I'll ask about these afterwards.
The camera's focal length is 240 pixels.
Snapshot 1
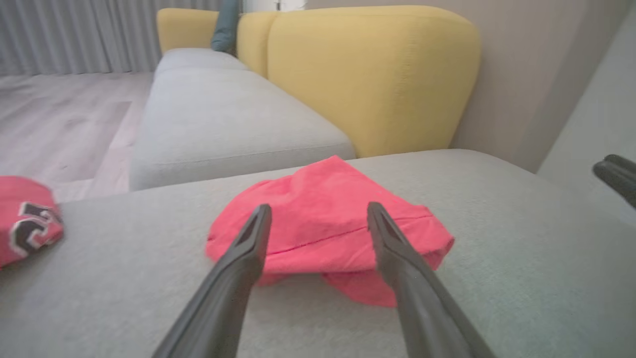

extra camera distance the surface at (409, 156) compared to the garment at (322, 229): 342 millimeters.
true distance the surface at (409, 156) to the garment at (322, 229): 409 millimeters.
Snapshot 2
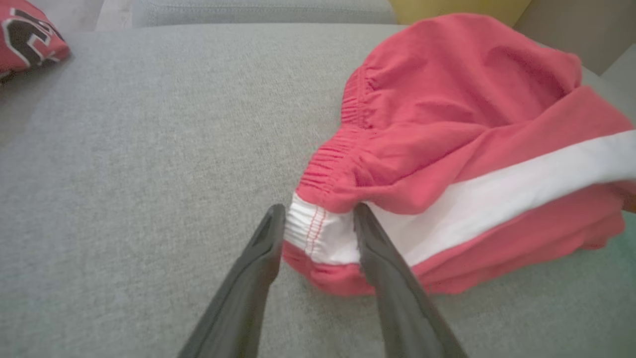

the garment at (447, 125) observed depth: 133 millimeters.
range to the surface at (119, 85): 186 millimeters.
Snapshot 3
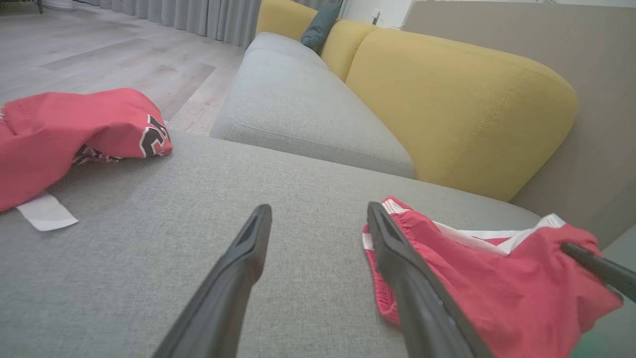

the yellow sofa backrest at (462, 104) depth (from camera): 641 millimeters.
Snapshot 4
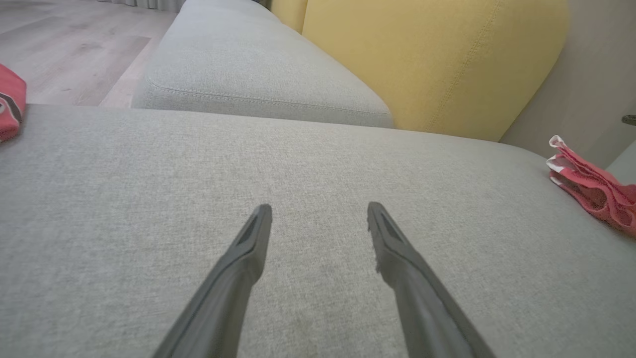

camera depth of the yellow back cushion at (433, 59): 546 millimeters.
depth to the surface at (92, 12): 1988 millimeters.
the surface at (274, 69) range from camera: 518 millimeters.
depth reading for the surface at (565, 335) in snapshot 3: 212 millimeters.
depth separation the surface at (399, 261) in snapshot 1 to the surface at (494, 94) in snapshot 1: 587 millimeters.
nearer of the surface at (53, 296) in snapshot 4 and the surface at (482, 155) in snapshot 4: The surface at (53, 296) in snapshot 4.
